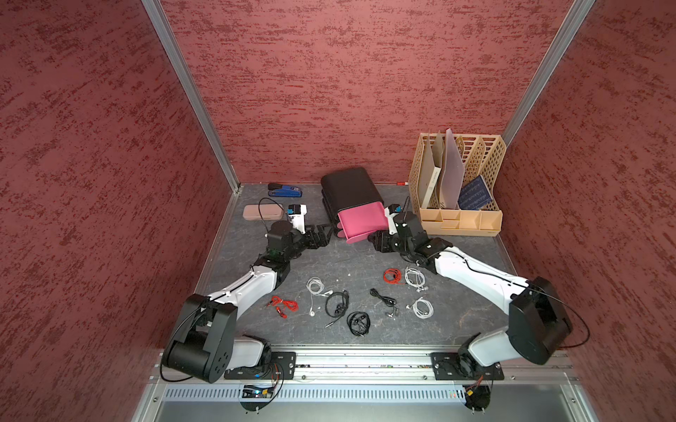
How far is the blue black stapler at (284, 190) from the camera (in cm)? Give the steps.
Real size ≈ 15.6 cm
Edge pixels: (267, 188), (302, 191)
Size in the image = √((302 − 267)² + (191 − 188)²) = 35 px
Focal length ≈ 250 px
Depth = focal length × real size ÷ size in the image = 250 × 15.6 ÷ 35 = 111.4 cm
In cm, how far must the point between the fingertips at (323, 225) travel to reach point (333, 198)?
14.9
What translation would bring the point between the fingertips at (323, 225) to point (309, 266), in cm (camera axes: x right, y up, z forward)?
-6.3, -16.2, 10.2
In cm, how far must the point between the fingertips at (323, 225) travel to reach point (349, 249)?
20.2
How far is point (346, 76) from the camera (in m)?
0.867
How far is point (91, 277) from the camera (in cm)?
56.1
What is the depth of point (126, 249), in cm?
65.0
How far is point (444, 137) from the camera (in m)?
1.015
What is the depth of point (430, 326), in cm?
83.5
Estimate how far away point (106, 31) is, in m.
0.596
